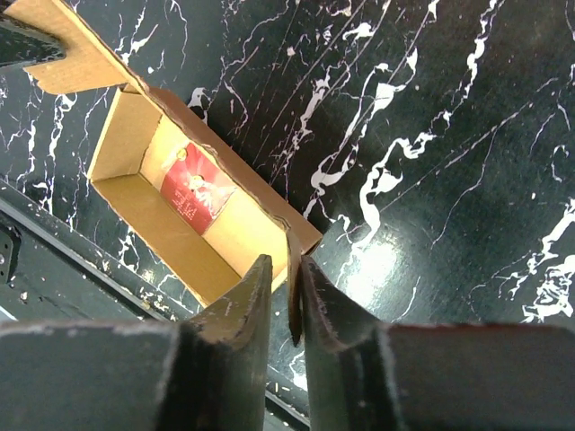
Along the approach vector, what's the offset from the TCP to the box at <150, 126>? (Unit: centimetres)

17.5 cm.

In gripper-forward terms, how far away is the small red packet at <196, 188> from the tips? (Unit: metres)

0.141 m.

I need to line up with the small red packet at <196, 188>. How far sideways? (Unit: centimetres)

8.1 cm left.

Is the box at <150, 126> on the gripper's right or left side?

Left.

